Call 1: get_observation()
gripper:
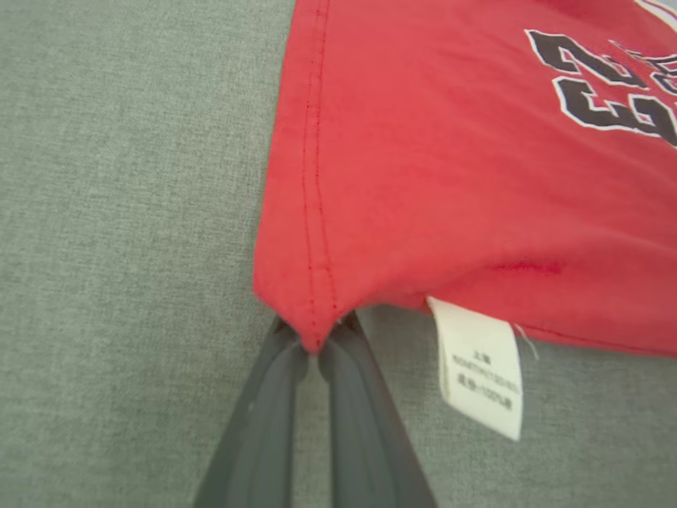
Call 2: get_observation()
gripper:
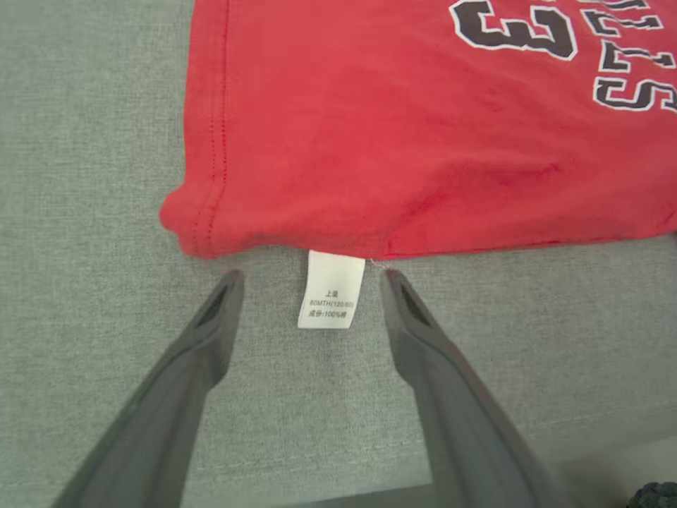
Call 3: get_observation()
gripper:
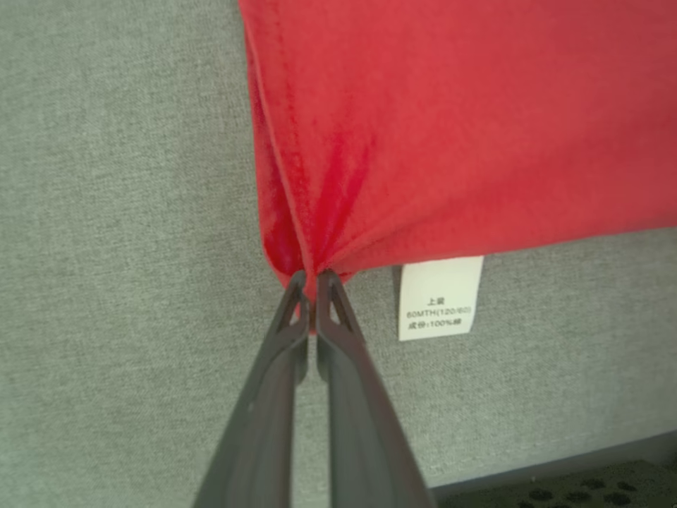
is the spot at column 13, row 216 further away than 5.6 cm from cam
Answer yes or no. Yes.
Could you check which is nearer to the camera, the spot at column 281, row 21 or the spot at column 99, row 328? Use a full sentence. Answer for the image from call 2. Checking the spot at column 281, row 21 against the spot at column 99, row 328, the one with less depth is the spot at column 99, row 328.
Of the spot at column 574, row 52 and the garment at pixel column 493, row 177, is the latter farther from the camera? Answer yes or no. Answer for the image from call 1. No.
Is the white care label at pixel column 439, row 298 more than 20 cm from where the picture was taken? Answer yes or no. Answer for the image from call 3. No.
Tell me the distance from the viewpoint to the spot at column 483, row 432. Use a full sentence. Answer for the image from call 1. The spot at column 483, row 432 appears at a camera distance of 11.9 cm.
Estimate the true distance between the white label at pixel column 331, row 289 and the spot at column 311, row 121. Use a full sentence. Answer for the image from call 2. Measured in 3D, the distance from the white label at pixel column 331, row 289 to the spot at column 311, row 121 is 7.8 cm.
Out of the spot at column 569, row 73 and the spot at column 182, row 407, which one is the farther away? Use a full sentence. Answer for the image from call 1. Comparing how far the spot at column 569, row 73 and the spot at column 182, row 407 are from the camera, the farther is the spot at column 569, row 73.
